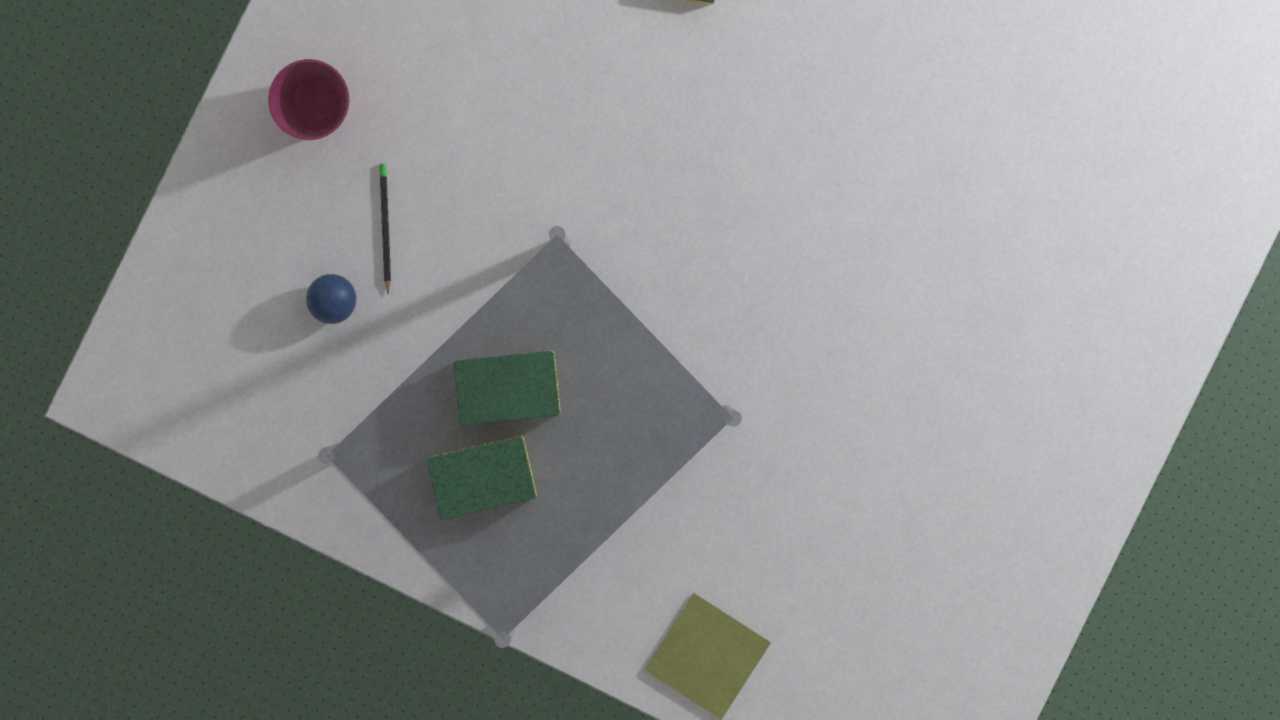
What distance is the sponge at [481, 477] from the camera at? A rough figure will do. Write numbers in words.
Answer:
three hundred fifty-two centimetres
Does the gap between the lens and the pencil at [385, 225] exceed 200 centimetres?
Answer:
yes
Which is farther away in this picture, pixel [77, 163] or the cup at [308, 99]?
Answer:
pixel [77, 163]
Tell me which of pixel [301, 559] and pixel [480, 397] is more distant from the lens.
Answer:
pixel [301, 559]
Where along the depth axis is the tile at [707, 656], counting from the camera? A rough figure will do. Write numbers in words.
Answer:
three hundred eighty-four centimetres
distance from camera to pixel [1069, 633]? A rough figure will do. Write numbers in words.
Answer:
three hundred eighty-four centimetres
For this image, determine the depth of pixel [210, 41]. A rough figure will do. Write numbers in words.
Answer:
four hundred sixty-eight centimetres
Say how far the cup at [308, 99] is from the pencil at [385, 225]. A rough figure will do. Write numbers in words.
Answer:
seventeen centimetres
